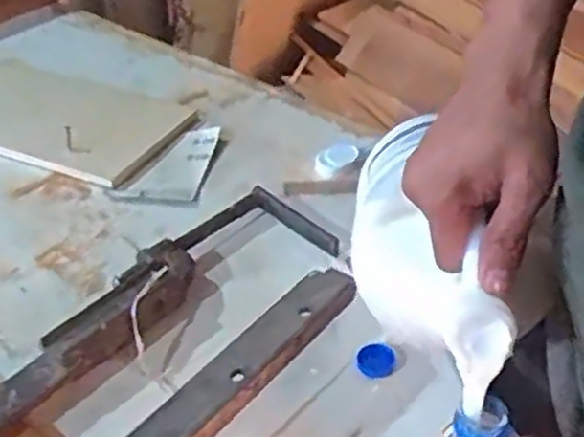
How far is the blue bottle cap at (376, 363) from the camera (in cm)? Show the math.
Endpoints: (355, 360), (396, 360)
Real size ≈ 3.4 cm
Apparent size = 396 - 355 = 41 px
Focal length ≈ 720 px
Distance = focal length * real size / apparent size = 720 * 3.4 / 41 = 59.7 cm
